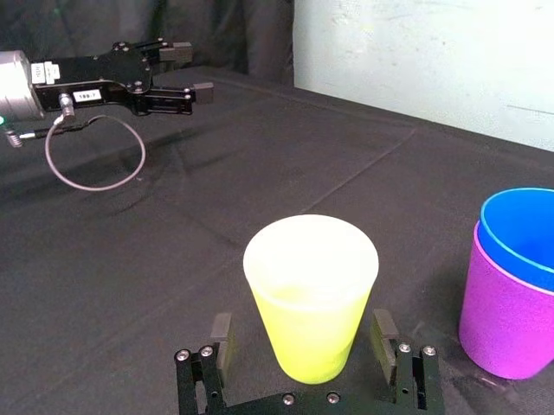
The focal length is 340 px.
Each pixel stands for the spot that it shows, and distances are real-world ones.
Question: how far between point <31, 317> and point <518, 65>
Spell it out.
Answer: thirty inches

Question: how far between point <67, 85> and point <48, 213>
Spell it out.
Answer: six inches

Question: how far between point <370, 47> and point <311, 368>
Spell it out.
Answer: thirty-one inches

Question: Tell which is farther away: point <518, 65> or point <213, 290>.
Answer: point <518, 65>

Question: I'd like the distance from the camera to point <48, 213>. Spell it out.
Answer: fourteen inches

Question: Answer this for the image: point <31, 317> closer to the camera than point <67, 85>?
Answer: yes

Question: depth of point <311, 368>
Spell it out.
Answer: seven inches

